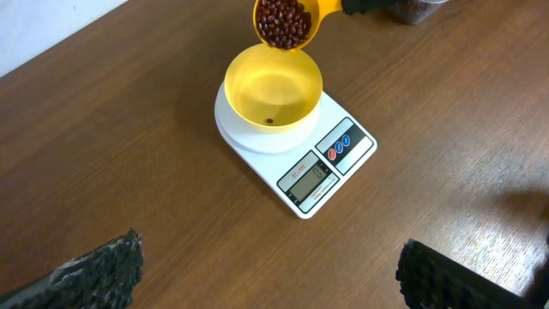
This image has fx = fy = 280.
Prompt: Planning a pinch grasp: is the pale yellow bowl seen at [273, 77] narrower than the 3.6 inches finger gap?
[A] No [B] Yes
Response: [A]

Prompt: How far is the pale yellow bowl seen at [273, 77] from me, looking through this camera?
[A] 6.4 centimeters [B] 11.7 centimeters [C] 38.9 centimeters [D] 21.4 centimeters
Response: [C]

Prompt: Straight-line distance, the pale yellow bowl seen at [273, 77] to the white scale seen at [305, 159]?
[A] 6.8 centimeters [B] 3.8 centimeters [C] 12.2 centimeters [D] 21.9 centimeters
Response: [C]

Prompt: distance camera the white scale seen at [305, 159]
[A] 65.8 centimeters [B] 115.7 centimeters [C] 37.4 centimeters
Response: [C]

